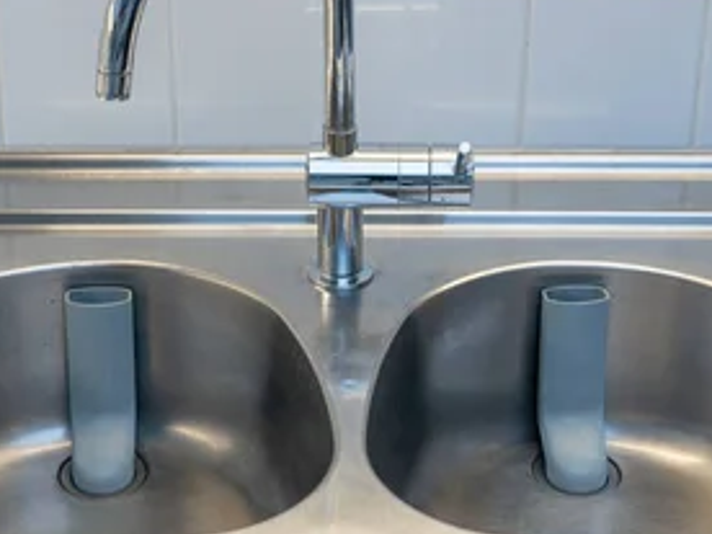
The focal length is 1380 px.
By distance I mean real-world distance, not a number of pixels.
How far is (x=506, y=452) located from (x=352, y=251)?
203 mm

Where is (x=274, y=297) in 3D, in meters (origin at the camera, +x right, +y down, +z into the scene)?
(-0.06, 0.02, 1.02)

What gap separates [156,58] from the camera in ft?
3.73

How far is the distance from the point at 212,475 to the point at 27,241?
9.3 inches

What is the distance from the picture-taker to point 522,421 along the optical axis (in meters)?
1.08

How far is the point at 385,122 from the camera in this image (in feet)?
3.84

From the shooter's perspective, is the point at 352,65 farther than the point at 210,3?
No

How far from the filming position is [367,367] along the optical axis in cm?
93

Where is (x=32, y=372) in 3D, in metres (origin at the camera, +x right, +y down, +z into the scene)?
(-0.25, 0.08, 1.07)

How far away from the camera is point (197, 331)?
1060mm

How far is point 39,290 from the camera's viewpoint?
1.05 meters

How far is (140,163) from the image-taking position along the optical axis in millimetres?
1176

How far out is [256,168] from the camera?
46.3 inches

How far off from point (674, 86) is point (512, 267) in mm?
239

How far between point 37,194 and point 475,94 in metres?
0.38

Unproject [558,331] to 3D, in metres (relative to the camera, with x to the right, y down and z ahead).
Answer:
(0.15, 0.05, 1.05)

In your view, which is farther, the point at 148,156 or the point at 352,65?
the point at 148,156

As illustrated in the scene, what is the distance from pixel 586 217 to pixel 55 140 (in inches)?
17.8

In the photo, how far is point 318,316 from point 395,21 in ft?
0.92

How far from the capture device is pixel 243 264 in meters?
1.06
